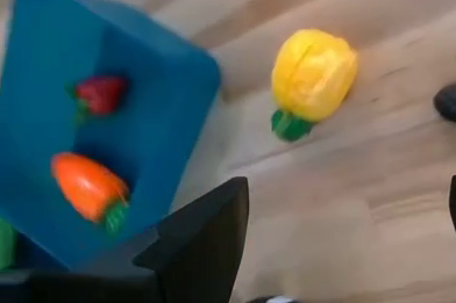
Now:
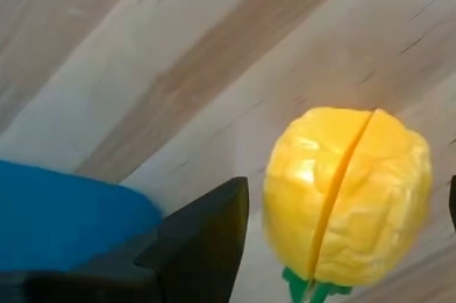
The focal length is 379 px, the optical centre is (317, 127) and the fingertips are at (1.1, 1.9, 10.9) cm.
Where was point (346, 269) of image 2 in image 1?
[299, 97]
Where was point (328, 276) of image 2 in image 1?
[291, 101]
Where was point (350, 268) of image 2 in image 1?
[301, 97]
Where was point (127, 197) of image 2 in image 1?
[209, 57]
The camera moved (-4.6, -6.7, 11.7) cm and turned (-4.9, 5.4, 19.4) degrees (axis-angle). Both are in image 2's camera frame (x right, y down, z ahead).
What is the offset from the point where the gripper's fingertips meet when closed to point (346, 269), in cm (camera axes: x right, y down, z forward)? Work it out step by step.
Match in image 1: (299, 97)
Lens distortion: small
Without the rotation = (299, 97) rotated by (4.9, -5.4, -19.4) degrees = (249, 78)
Shift in y = 78 − 269 = -191 px
Pixels from centre = 78 − 127 = -49 px
Depth = (focal length × move down − pixels from centre × move ahead) / shift = (379 × (-6.7) − (-49) × 11.7) / (-191) = (-2539.3 − (-573.3)) / (-191) = -1966 / (-191) = 10.3 cm
Right of the camera = (x − centre x) × depth / focal length = (346 − 317) × 10.3 / 379 = 0.8 cm
Down from the camera = (y − centre y) × depth / focal length = (269 − 127) × 10.3 / 379 = 3.9 cm
From the fingertips = (right, down, depth) − fingertips = (0.8, 3.9, 10.3) − (1.1, 1.9, 10.9) = (-0.3, 2.0, -0.6) cm
Is that point where the fingertips would close? maybe
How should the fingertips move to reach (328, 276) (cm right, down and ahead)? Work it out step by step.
Match in image 1: (291, 101)
Lens distortion: small
Without the rotation = (291, 101) rotated by (4.9, -5.4, -19.4) degrees = (242, 85)
Shift in y = 85 − 276 = -191 px
Pixels from centre = 85 − 127 = -42 px
Depth = (focal length × move down − pixels from centre × move ahead) / shift = (379 × (-6.7) − (-42) × 11.7) / (-191) = (-2539.3 − (-491.4)) / (-191) = -2047.9 / (-191) = 10.7 cm
Right of the camera = (x − centre x) × depth / focal length = (328 − 317) × 10.7 / 379 = 0.3 cm
Down from the camera = (y − centre y) × depth / focal length = (276 − 127) × 10.7 / 379 = 4.2 cm
From the fingertips = (right, down, depth) − fingertips = (0.3, 4.2, 10.7) − (1.1, 1.9, 10.9) = (-0.8, 2.3, -0.2) cm
Is that point where the fingertips would close? no
